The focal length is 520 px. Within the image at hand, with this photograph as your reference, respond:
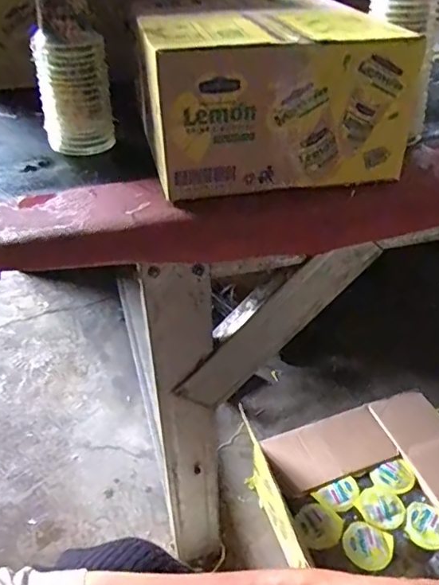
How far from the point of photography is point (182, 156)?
1.529 ft

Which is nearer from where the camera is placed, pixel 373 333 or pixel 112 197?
pixel 112 197

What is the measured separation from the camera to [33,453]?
1.049 m

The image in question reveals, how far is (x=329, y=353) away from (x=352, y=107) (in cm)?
77.3

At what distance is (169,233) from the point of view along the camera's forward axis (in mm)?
488

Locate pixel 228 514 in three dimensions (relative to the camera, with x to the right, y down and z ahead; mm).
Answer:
(18, 435, 995)

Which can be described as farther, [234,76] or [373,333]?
[373,333]

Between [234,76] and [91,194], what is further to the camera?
[91,194]

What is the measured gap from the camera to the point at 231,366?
2.067 feet

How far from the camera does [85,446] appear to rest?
3.485 ft

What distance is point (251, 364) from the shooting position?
2.097ft

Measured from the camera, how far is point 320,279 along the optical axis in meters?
0.592

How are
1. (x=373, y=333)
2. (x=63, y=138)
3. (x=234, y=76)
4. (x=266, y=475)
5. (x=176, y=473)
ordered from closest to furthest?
(x=234, y=76), (x=63, y=138), (x=176, y=473), (x=266, y=475), (x=373, y=333)

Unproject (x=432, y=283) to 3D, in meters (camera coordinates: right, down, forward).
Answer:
(0.480, -0.019, 1.143)

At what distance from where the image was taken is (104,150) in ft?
1.980

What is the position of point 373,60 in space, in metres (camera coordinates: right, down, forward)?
(0.134, -0.200, 0.447)

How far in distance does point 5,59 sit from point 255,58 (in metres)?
0.506

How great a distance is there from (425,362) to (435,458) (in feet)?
1.084

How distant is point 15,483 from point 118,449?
199 millimetres

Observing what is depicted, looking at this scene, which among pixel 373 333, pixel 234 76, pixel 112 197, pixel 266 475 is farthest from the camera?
pixel 373 333

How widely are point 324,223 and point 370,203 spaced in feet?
0.165

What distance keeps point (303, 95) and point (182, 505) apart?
0.596m

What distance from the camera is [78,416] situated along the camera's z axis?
111.5 cm
